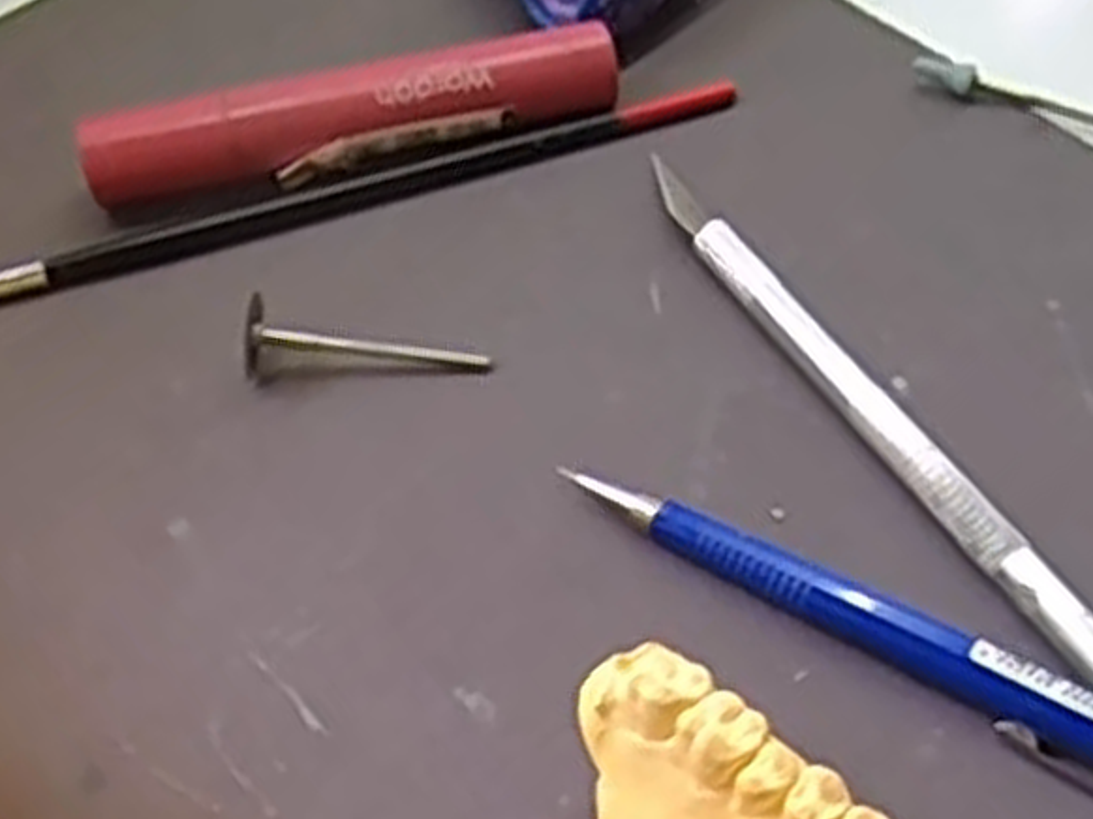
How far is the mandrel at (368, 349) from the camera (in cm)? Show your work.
Edge pixels: (243, 366), (492, 360)
Physical span ~ 4.4 cm
Span in the image = sqrt((492 - 243)**2 + (366 - 360)**2) = 249 px
Focal length ~ 1490 px
Distance = focal length * physical span / span in the image = 1490 * 4.4 / 249 = 26.3 cm
